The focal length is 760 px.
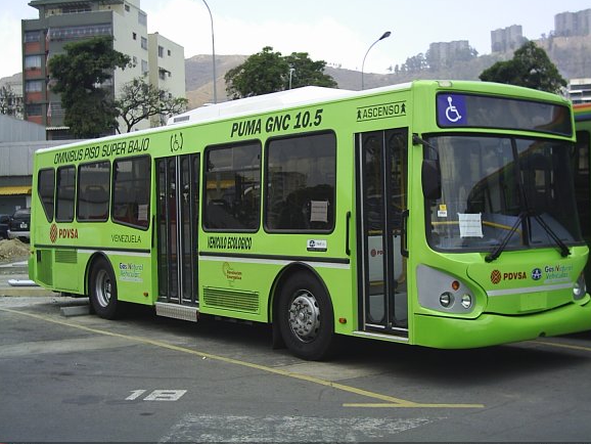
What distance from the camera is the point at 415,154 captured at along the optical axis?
7.55 m

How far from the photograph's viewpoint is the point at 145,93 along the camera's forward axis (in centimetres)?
7003

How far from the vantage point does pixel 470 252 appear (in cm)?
740

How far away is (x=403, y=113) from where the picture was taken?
7.74 meters

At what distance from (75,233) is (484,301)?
347 inches

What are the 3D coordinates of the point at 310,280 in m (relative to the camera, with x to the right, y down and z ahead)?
(0.17, 0.69, 8.83)

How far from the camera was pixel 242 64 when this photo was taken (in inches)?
2688

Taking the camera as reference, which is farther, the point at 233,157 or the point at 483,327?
the point at 233,157

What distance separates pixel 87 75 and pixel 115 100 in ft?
15.1

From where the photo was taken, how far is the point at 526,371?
809 centimetres

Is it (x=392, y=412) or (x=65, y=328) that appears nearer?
(x=392, y=412)

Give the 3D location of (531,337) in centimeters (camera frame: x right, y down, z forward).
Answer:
(239, 116, 764)

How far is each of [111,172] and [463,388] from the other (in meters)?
7.70

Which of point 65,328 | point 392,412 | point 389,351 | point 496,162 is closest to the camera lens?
point 392,412

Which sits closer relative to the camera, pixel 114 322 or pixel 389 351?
pixel 389 351

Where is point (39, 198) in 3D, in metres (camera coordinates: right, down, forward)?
(-5.14, -0.46, 15.30)

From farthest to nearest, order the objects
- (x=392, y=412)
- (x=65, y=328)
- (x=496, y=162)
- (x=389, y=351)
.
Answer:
(x=65, y=328)
(x=389, y=351)
(x=496, y=162)
(x=392, y=412)

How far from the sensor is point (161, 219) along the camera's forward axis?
1166 centimetres

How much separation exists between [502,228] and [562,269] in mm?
945

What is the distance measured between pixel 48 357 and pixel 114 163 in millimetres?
4255

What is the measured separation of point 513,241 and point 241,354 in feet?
12.7

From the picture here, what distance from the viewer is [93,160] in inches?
531

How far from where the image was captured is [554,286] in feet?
26.1
